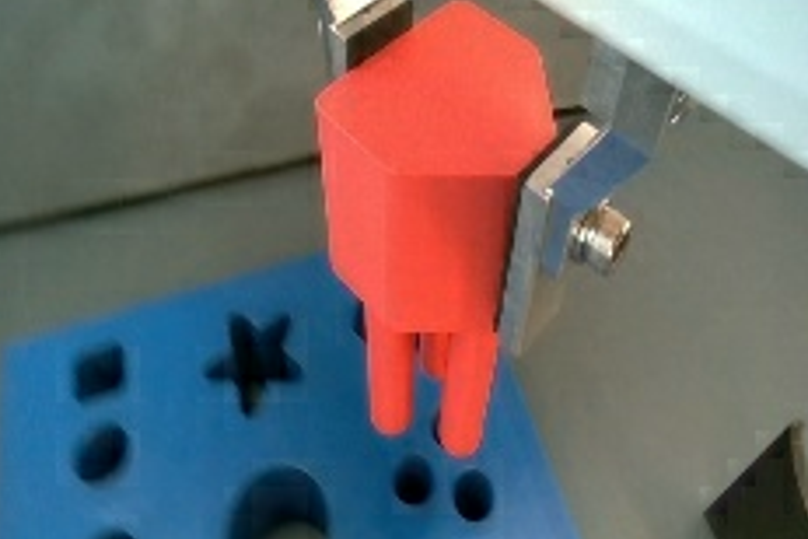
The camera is 26.9 cm above the table.
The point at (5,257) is 0.0 cm above the table.
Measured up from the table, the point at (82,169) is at 1.8 cm.
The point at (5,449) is 4.9 cm above the table.
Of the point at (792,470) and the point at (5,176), the point at (792,470) is higher.
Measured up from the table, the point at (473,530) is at 4.9 cm.
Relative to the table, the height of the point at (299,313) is 4.9 cm.
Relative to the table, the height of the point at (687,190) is 0.0 cm.
